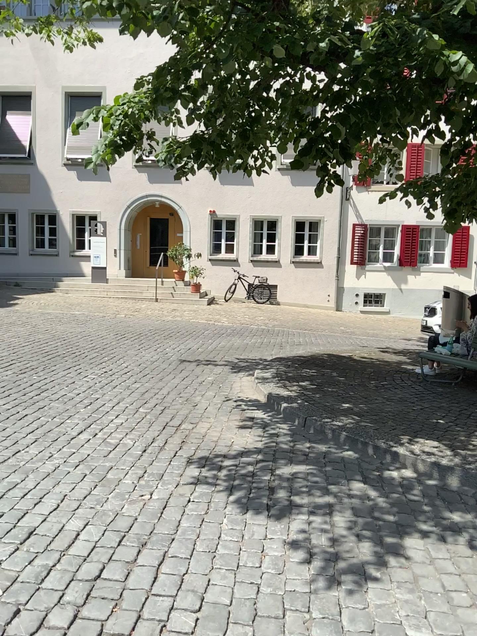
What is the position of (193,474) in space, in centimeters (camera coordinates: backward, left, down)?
(-363, 31, 108)

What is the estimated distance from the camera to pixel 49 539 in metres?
2.72

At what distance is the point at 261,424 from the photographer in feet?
15.4

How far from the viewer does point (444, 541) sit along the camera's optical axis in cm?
287

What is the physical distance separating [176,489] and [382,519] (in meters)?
1.28

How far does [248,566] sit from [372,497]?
3.74ft

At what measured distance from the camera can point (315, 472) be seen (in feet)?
12.3

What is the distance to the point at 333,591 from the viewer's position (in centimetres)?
241

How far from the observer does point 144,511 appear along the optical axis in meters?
3.08

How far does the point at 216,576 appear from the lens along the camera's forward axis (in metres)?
2.48

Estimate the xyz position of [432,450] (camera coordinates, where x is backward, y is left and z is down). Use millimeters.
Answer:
(-4109, -1494, 1035)

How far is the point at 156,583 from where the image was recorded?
7.89 ft

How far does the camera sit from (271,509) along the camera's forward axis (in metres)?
3.16

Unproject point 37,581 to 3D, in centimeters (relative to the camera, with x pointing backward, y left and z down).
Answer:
(-238, 91, 119)
